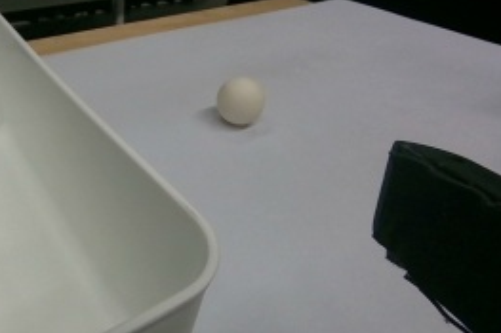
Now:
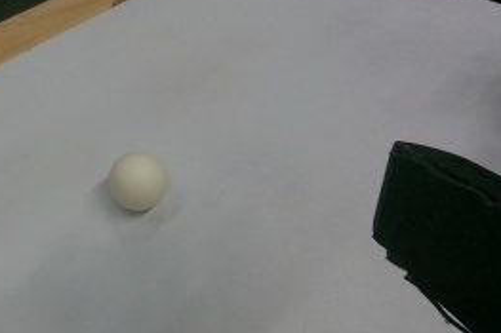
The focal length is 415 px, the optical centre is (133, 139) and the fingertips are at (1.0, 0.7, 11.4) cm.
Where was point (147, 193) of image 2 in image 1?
[249, 108]
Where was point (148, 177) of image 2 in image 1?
[252, 94]
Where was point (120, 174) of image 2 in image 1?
[230, 87]
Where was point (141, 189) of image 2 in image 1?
[245, 104]
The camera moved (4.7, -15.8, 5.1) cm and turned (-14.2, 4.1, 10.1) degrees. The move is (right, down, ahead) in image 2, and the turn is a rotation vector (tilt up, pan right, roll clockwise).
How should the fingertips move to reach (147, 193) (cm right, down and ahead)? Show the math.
In image 1: (249, 108)
Lens distortion: small
Without the rotation = (249, 108) rotated by (14.2, -4.1, -10.1) degrees = (206, -16)
Parallax in y = -16 - 193 = -209 px
Pixels from centre = -16 - 139 = -155 px
Depth = (focal length * move down - pixels from centre * move ahead) / parallax = (415 * (-15.8) - (-155) * 5.1) / (-209) = (-6557 - (-790.5)) / (-209) = -5766.5 / (-209) = 27.6 cm
Right of the camera = (x - centre x) * depth / focal length = (147 - 133) * 27.6 / 415 = 0.9 cm
Down from the camera = (y - centre y) * depth / focal length = (193 - 139) * 27.6 / 415 = 3.6 cm
Offset = (right, down, depth) - fingertips = (0.9, 3.6, 27.6) - (1.0, 0.7, 11.4) = (-0.1, 2.9, 16.2) cm
If I closed now, would that point be between the fingertips? no
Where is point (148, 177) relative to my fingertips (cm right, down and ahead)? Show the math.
In image 1: (252, 94)
Lens distortion: small
Without the rotation = (252, 94) rotated by (14.2, -4.1, -10.1) degrees = (208, -32)
Parallax in y = -32 - 177 = -209 px
Pixels from centre = -32 - 139 = -171 px
Depth = (focal length * move down - pixels from centre * move ahead) / parallax = (415 * (-15.8) - (-171) * 5.1) / (-209) = (-6557 - (-872.1)) / (-209) = -5684.9 / (-209) = 27.2 cm
Right of the camera = (x - centre x) * depth / focal length = (148 - 133) * 27.2 / 415 = 1.0 cm
Down from the camera = (y - centre y) * depth / focal length = (177 - 139) * 27.2 / 415 = 2.5 cm
Offset = (right, down, depth) - fingertips = (1.0, 2.5, 27.2) - (1.0, 0.7, 11.4) = (0.0, 1.8, 15.8) cm
If I closed now, would that point be between the fingertips? no
